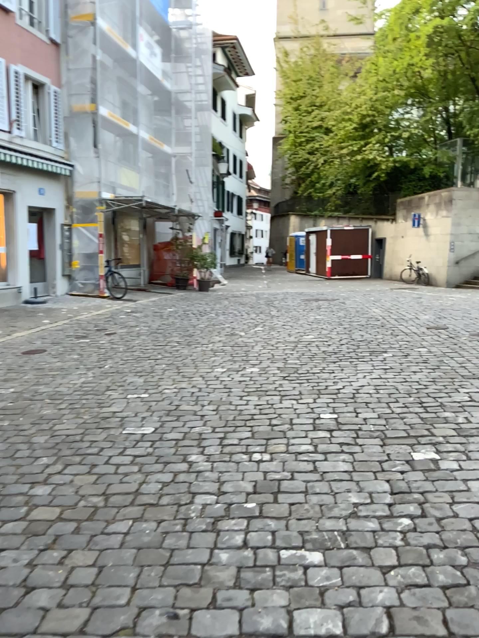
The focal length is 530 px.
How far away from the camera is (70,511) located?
2709mm

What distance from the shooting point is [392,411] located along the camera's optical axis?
13.1ft

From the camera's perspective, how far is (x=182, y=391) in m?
4.82

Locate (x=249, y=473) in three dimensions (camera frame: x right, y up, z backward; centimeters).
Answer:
(5, -90, -304)

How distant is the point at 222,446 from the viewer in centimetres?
347

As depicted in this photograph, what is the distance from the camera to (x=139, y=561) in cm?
225

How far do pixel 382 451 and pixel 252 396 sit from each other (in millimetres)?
1546

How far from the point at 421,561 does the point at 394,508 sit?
42 centimetres

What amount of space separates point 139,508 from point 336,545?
1.02m

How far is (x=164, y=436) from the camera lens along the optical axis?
12.1 ft

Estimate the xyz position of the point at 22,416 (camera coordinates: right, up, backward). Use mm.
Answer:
(-1752, -797, -4246)

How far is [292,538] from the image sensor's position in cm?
236

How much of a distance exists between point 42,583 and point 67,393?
281 cm

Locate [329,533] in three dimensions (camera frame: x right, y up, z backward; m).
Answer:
(0.40, -0.98, -2.39)

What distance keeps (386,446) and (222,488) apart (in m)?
1.13

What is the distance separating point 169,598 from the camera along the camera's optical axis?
200 cm

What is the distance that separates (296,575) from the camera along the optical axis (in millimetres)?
2104
